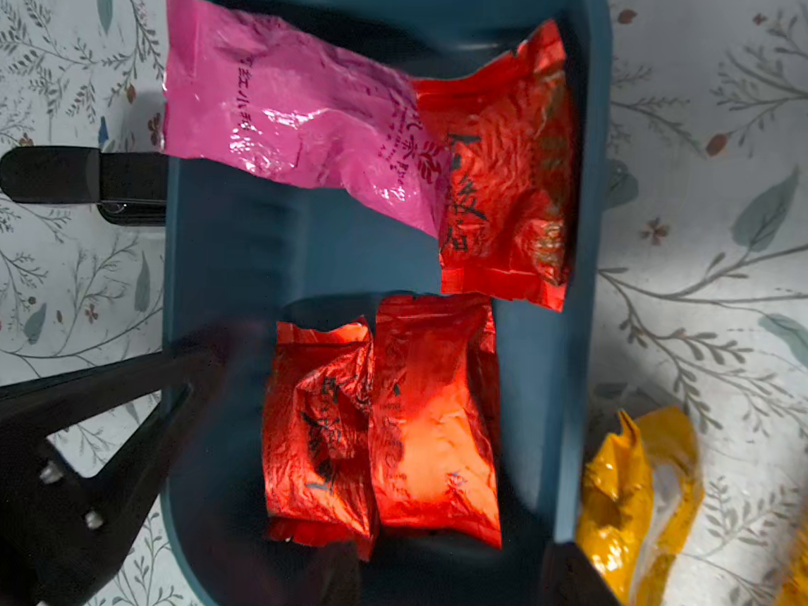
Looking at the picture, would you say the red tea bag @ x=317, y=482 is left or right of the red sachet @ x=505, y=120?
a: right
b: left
b
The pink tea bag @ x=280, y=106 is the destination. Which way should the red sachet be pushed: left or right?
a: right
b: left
b
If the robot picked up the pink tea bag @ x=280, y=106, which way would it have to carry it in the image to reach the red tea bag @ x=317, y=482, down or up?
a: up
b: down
b
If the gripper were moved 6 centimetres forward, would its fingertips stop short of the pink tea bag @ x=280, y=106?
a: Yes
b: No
a
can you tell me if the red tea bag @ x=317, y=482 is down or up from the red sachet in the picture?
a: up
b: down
b
